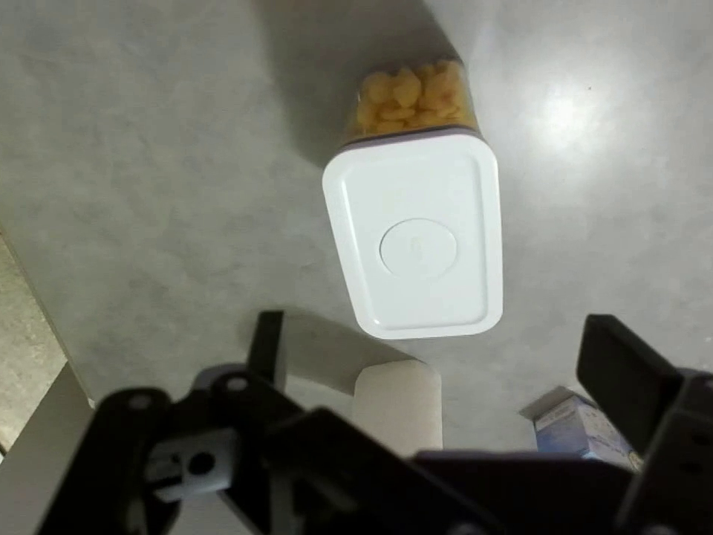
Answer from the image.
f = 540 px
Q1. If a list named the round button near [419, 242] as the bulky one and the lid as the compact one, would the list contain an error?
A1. yes

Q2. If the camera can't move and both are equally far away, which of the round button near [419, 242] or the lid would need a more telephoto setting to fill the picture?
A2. the round button

